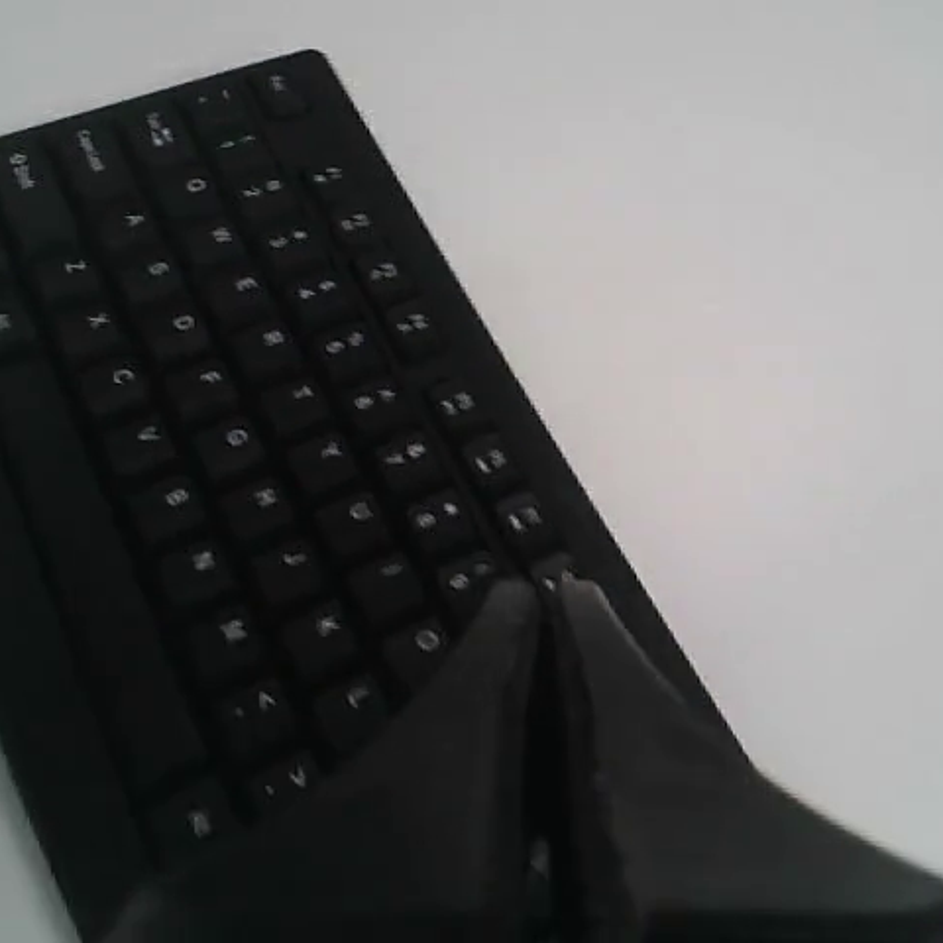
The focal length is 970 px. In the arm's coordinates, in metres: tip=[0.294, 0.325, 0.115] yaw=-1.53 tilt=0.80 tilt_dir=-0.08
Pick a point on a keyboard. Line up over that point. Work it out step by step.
Keyboard: at (199, 393)
Spot straight below the gripper: (455, 799)
Offset right in the picture ~ -0.073 m
Offset up in the picture ~ 0.097 m
Picture right, in the arm's axes = (cos(yaw), sin(yaw)) = (cos(-1.53), sin(-1.53)) = (0.041, -0.999)
Picture up, in the arm's axes = (-sin(yaw), cos(yaw)) = (0.999, 0.041)
Move = offset right * picture right + offset up * picture up = -0.073 * (0.041, -0.999) + 0.097 * (0.999, 0.041) = (0.094, 0.077) m
Goal = tip + move = (0.294, 0.325) + (0.094, 0.077) = (0.388, 0.402) m
Distance to move = sqrt(0.094**2 + 0.077**2) = 0.122 m
Already lined up (within 0.02 m)? 0.122 >= 0.02, so no
